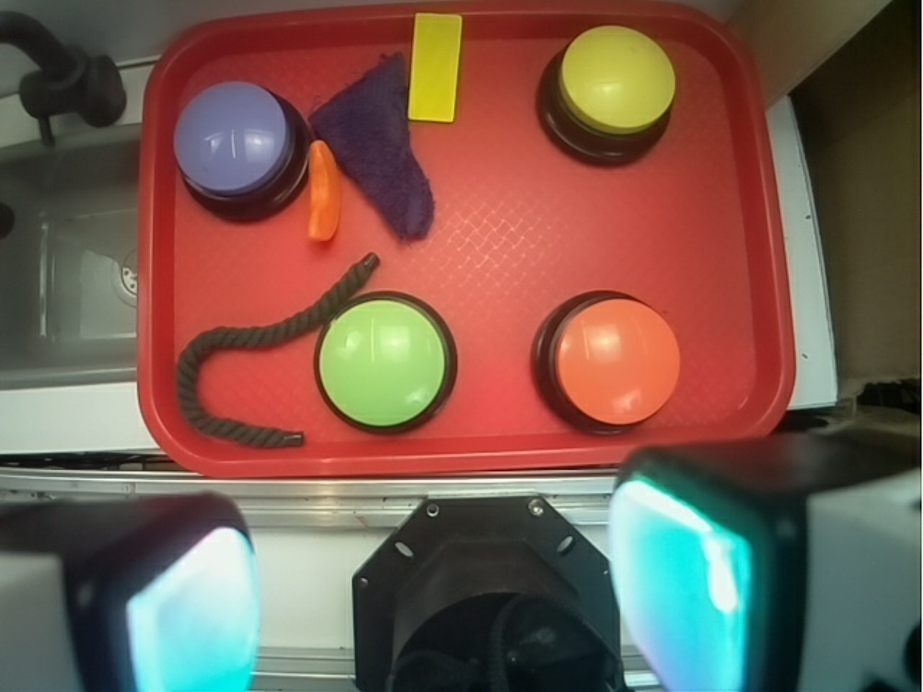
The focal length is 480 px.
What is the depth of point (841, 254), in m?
0.296
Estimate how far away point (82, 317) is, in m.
0.299
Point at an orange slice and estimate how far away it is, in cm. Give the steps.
Position in the image: (325, 195)
Endpoints: (323, 243), (325, 143)
Span in pixels = sqrt((325 - 323)**2 + (243 - 143)**2) = 100 px
True span ~ 6.1 cm
Depth = focal length * true span / span in pixels = 480 * 6.1 / 100 = 29.3 cm
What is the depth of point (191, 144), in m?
0.271
